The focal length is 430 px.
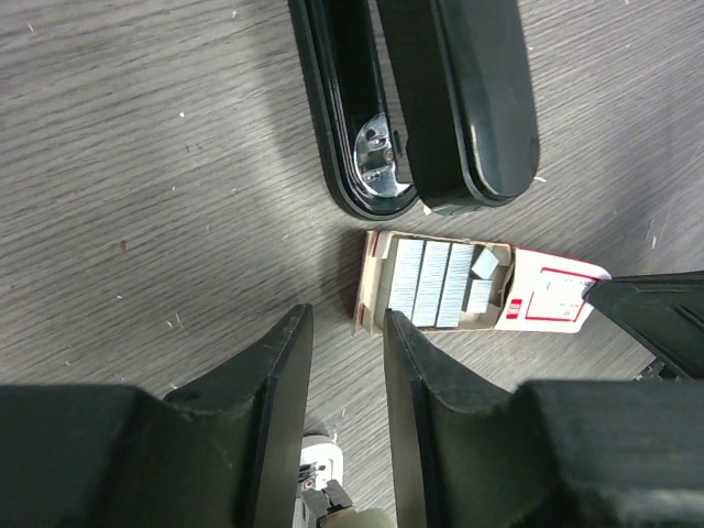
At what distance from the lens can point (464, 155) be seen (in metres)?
0.10

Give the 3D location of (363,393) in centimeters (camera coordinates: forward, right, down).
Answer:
(18.1, 0.5, 5.4)

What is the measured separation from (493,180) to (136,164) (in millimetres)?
96

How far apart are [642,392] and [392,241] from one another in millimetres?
131

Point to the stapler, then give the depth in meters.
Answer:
(468, 99), 0.097 meters

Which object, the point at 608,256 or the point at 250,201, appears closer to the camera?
the point at 250,201

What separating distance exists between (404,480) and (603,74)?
211mm

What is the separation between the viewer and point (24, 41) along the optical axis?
10.3 centimetres

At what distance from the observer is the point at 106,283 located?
0.12 meters

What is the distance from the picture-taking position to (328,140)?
14.0 cm

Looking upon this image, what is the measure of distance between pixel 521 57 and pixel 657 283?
15.7 cm

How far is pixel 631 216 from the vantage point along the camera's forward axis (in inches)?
9.82

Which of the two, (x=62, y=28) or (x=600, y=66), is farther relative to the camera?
(x=600, y=66)

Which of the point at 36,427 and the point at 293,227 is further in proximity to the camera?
the point at 293,227

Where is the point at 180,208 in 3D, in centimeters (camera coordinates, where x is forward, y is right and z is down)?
(12.9, -5.1, -1.7)

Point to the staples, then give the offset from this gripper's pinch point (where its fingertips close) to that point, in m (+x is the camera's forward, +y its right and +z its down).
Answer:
[437,284], offset (0.026, 0.037, -0.009)

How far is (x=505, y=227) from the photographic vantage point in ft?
0.65

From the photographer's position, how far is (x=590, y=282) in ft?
0.72

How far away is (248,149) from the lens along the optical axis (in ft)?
0.44
